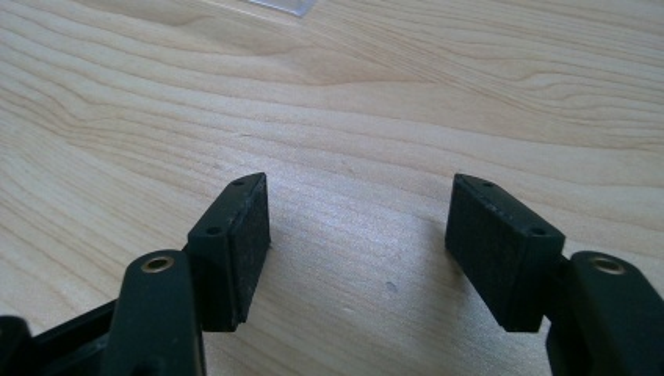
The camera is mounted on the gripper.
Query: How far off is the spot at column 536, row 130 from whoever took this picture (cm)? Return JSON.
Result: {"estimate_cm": 13.0}
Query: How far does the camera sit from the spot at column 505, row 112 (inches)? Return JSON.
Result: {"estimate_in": 5.3}
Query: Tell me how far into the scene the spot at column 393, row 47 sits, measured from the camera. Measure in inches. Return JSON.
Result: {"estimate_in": 6.0}
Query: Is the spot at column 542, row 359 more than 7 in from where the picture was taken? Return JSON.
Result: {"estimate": false}
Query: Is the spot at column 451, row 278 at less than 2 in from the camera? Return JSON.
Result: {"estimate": false}
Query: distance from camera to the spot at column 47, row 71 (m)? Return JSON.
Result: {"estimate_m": 0.144}
